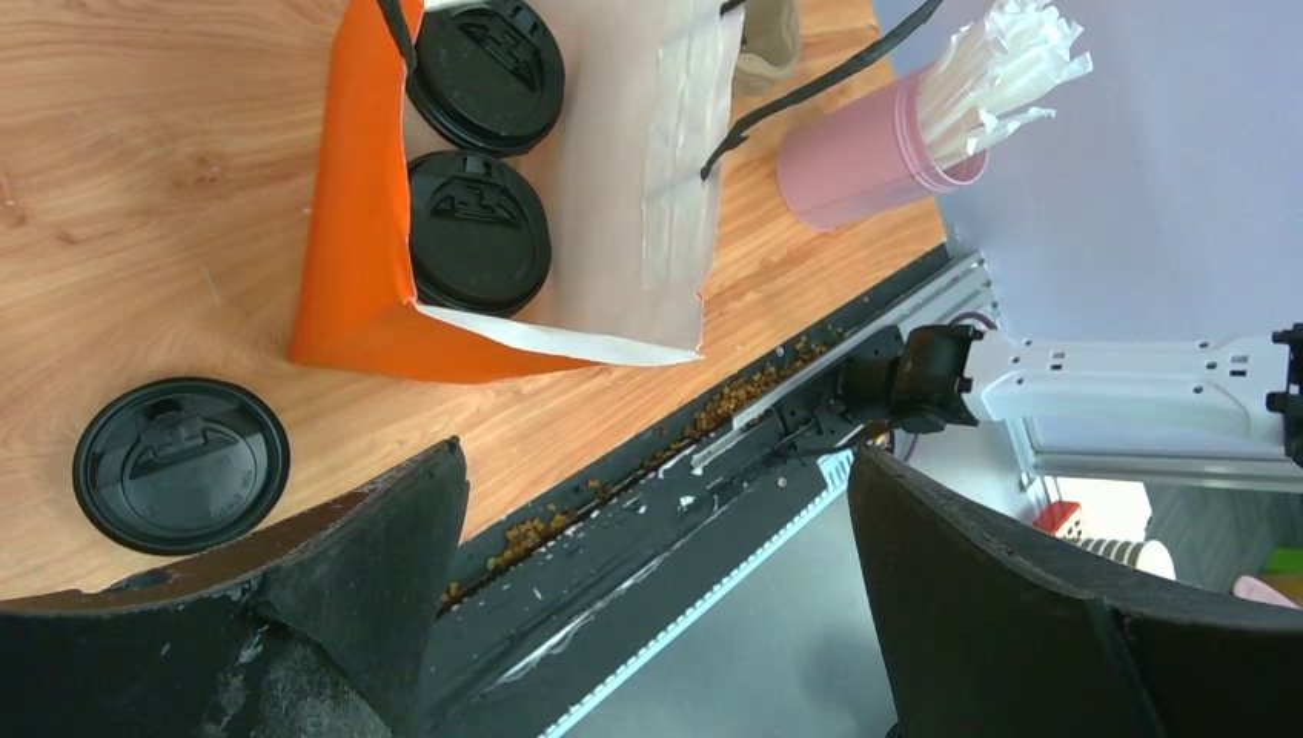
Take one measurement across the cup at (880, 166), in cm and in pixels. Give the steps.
Real size ≈ 9.8 cm
Opposite edges: (851, 103), (898, 205)
Size in the image = √((898 - 851)² + (205 - 103)²) = 112 px
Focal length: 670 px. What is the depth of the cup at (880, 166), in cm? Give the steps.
Distance = focal length · real size / size in the image = 670 · 9.8 / 112 = 58.6 cm
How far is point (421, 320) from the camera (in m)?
0.200
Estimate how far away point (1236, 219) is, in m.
0.632
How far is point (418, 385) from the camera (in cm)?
44.3
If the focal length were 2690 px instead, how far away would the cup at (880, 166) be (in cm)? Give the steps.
Distance = focal length · real size / size in the image = 2690 · 9.8 / 112 = 235.4 cm
